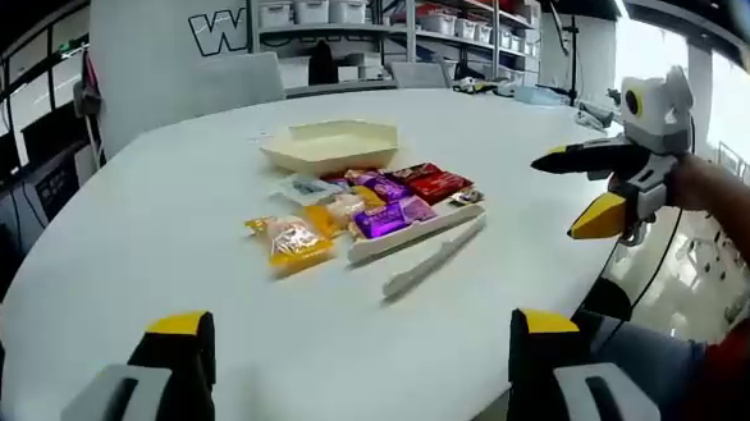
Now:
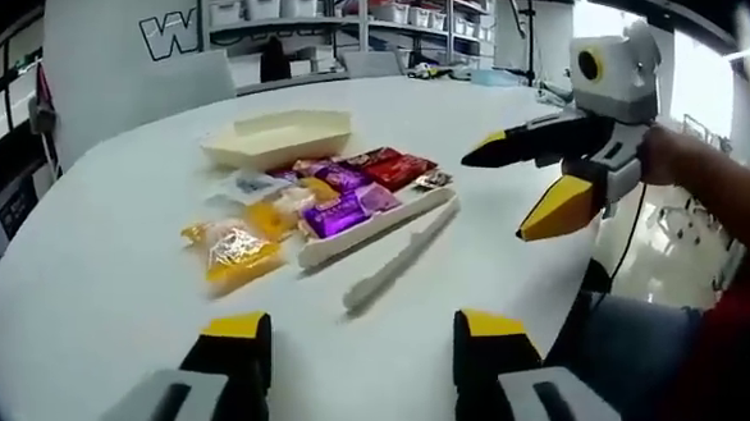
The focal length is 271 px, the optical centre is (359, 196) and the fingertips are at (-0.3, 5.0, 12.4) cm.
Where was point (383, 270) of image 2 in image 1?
[417, 269]
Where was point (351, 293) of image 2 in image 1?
[390, 284]
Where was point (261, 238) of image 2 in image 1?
[317, 234]
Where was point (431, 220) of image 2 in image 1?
[461, 232]
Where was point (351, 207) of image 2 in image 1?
[394, 215]
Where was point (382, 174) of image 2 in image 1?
[422, 188]
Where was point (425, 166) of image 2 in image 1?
[461, 184]
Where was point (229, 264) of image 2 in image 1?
[289, 253]
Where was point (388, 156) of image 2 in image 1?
[429, 172]
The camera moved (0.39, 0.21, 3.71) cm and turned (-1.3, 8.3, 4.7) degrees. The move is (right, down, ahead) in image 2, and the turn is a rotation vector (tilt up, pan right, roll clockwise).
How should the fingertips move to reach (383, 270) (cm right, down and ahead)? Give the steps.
In image 1: (417, 269)
Lens distortion: small
With the camera's turn undone = (417, 269) rotated by (1.3, -8.3, -4.7) degrees = (382, 258)
Parallax in y = 258 − 270 = -12 px
Pixels from centre = 258 − 196 = 62 px
Depth = (focal length × move down − pixels from centre × move ahead) ÷ parallax = (271 × 0.21 − 62 × 3.71) ÷ (-12) = (56.91 − 230.02) ÷ (-12) = -173.11 ÷ (-12) = 14.4 cm
Right of the camera ≈ 1.3 cm
Down from the camera ≈ 4.1 cm
Offset = (right, down, depth) − fingertips = (1.3, 4.1, 14.4) − (-0.3, 5.0, 12.4) = (1.6, -0.9, 2.0) cm
If I closed now, would that point be between the fingertips? no
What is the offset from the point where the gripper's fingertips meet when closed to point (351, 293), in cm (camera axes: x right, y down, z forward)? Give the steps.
In image 1: (390, 284)
Lens distortion: small
With the camera's turn undone = (390, 284) rotated by (1.3, -8.3, -4.7) degrees = (357, 275)
Parallax in y = 275 − 293 = -18 px
Pixels from centre = 275 − 196 = 79 px
Depth = (focal length × move down − pixels from centre × move ahead) ÷ parallax = (271 × 0.21 − 79 × 3.71) ÷ (-18) = (56.91 − 293.09) ÷ (-18) = -236.18 ÷ (-18) = 13.1 cm
Right of the camera ≈ -0.4 cm
Down from the camera ≈ 4.9 cm
Offset = (right, down, depth) − fingertips = (-0.4, 4.9, 13.1) − (-0.3, 5.0, 12.4) = (-0.1, -0.1, 0.7) cm
If I closed now, would that point be between the fingertips? maybe
